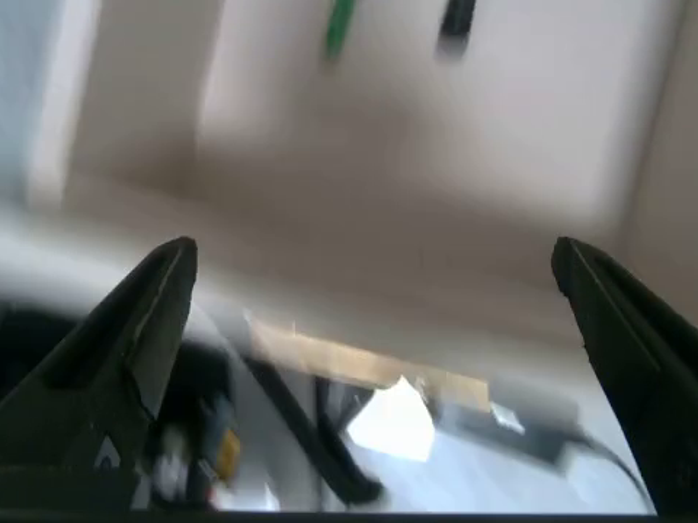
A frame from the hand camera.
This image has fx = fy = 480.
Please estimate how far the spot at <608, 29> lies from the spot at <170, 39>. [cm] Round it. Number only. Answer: 32
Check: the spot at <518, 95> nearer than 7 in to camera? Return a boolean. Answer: false
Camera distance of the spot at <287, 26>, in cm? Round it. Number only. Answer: 36
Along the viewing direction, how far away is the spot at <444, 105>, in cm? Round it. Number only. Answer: 36
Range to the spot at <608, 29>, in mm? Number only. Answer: 356
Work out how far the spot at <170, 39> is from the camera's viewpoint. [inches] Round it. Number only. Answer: 12
